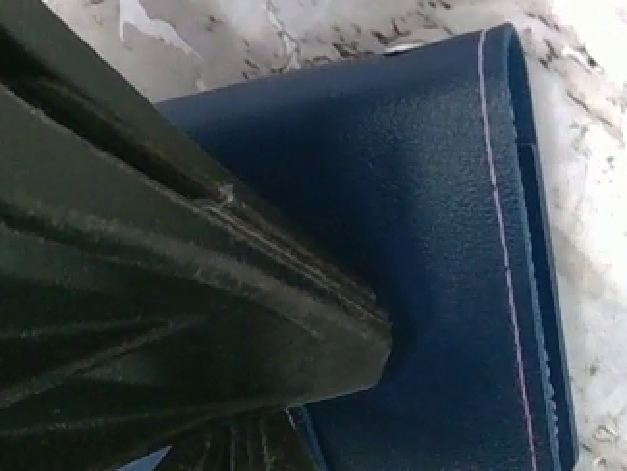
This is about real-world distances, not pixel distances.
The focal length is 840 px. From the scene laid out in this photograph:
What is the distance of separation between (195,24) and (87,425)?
7.3 centimetres

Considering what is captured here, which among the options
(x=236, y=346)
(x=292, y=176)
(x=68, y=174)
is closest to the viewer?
(x=68, y=174)

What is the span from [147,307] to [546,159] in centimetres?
6.6

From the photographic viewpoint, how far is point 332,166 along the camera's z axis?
0.424 ft

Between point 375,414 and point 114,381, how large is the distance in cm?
4.7

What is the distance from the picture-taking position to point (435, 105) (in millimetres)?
120

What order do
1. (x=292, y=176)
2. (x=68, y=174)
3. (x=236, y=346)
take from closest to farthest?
(x=68, y=174)
(x=236, y=346)
(x=292, y=176)

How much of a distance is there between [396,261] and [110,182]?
0.05m

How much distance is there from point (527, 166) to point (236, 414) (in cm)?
5.7

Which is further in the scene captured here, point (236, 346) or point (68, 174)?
point (236, 346)

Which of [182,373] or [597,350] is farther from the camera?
[597,350]

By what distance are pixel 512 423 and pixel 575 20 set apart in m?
0.06

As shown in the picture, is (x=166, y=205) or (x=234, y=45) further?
(x=234, y=45)

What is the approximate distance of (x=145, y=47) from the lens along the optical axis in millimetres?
155

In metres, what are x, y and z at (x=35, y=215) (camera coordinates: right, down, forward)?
(-0.025, -0.002, 0.076)

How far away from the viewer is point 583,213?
0.424ft

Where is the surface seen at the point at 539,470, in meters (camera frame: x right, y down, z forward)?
(0.035, 0.036, 0.128)

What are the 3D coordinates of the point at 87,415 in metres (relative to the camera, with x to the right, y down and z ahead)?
(-0.031, 0.025, 0.113)

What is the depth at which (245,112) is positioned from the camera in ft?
0.44

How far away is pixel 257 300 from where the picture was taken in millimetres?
104

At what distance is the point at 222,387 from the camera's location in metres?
0.12

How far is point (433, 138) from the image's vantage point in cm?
12.1

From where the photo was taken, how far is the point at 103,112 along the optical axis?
0.10 meters
